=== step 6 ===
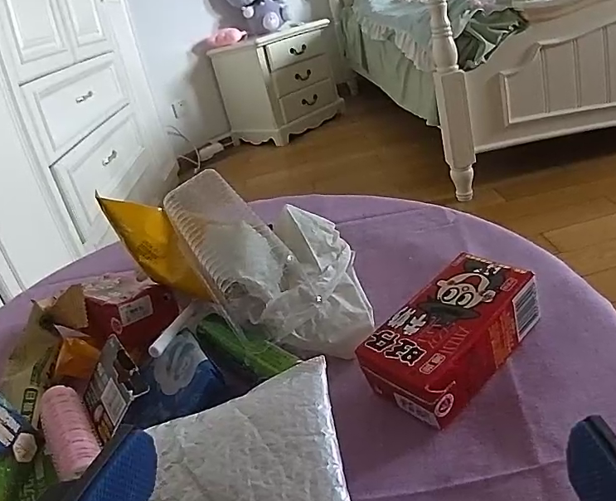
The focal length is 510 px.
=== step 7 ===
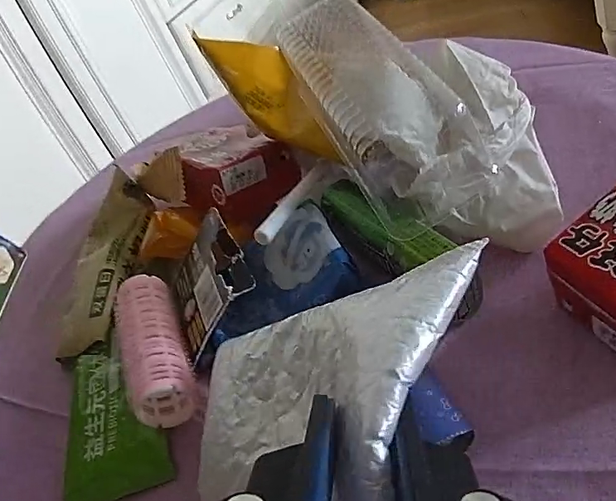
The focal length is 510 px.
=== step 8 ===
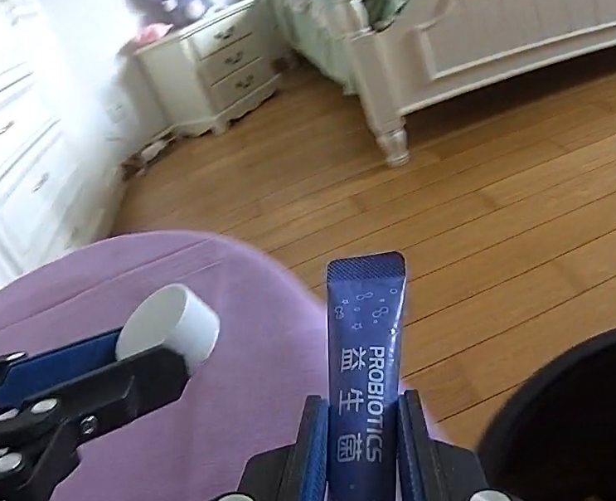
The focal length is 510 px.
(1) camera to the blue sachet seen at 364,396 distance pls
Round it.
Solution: 12cm.
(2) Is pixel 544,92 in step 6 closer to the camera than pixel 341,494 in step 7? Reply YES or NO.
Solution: NO.
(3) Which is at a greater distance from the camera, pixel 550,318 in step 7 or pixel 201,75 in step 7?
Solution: Pixel 201,75 in step 7.
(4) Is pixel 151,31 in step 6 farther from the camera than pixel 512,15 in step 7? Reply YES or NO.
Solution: YES.
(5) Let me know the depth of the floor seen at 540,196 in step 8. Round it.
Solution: 116cm.
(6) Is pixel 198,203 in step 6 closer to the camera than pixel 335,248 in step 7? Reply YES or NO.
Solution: NO.
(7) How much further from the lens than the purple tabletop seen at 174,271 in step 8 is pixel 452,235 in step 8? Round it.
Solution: 83cm.
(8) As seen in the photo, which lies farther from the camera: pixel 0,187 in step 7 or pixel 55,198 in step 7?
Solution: Pixel 55,198 in step 7.
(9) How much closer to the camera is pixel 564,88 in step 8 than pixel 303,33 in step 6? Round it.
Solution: 109cm.
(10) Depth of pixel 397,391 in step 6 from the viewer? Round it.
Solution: 21cm.
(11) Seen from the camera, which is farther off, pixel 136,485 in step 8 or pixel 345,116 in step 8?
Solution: Pixel 345,116 in step 8.
